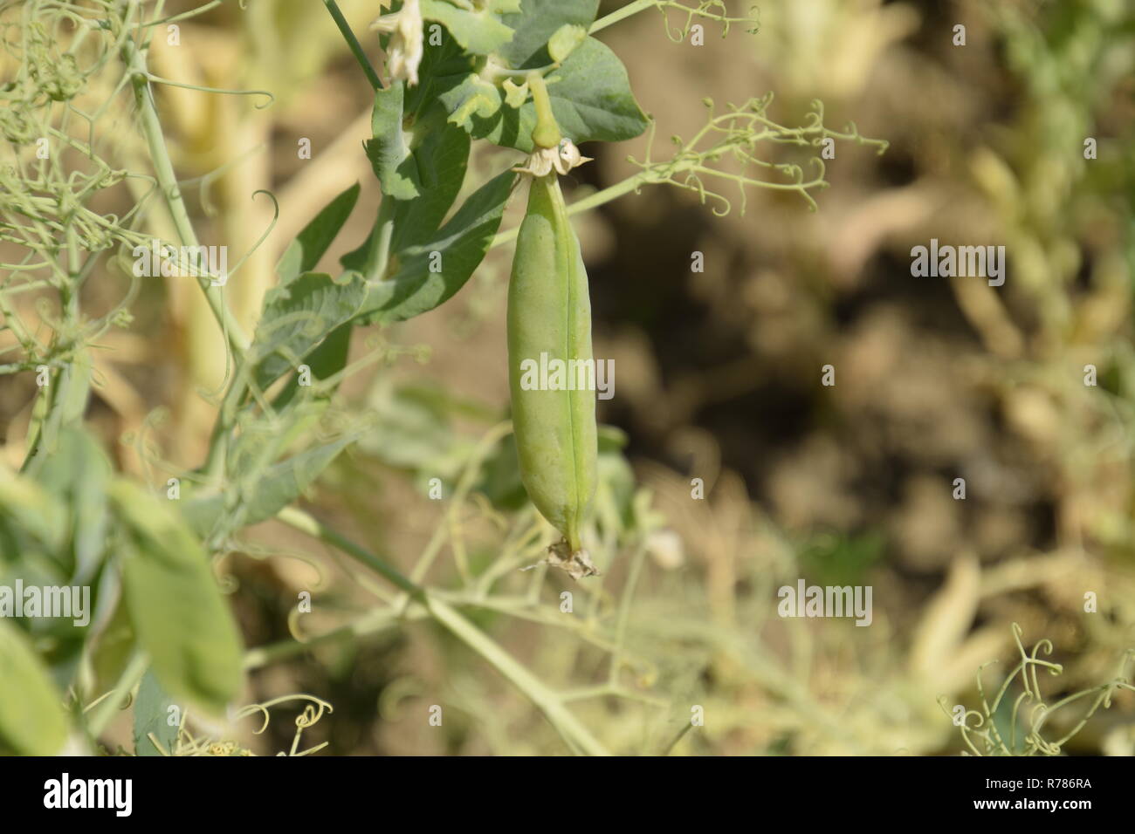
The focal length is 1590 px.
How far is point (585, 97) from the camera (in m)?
0.27
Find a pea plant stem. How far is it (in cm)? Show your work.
Pixel: (462, 634)
Edges: (285, 508), (608, 753)
Span in pixels = √((608 − 285)² + (753 − 508)²) = 405 px
Real span ≈ 8.2 cm
Distance from the camera = focal length × real span / span in pixels = 1590 × 8.2 / 405 = 32.2 cm
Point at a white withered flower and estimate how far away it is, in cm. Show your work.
Pixel: (553, 160)
Edges: (513, 169), (589, 157)
Span in pixels = √((589 − 513)² + (169 − 157)²) = 77 px
Real span ≈ 1.2 cm
Distance from the camera = focal length × real span / span in pixels = 1590 × 1.2 / 77 = 24.8 cm
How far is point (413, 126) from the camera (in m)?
0.27
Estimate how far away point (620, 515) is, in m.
0.41
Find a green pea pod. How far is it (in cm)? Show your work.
Pixel: (563, 339)
Edges: (543, 176), (574, 574)
Span in pixels = √((574 − 543)² + (574 − 176)²) = 399 px
Real span ≈ 6.7 cm
Distance from the camera = focal length × real span / span in pixels = 1590 × 6.7 / 399 = 26.7 cm
